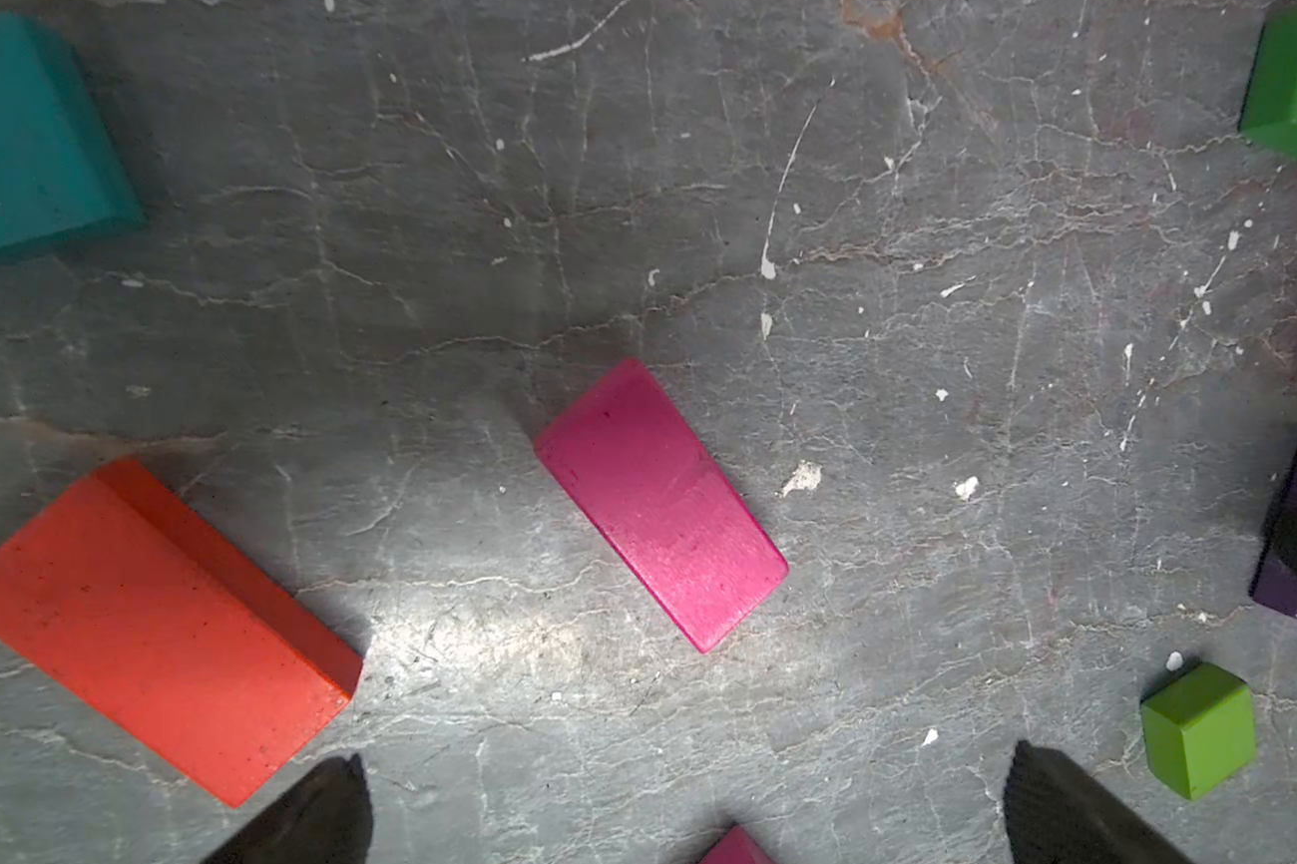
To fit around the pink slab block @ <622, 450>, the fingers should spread 0.028 meters.
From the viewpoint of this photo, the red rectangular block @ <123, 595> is 0.119 meters away.
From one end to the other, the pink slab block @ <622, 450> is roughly 0.061 meters.
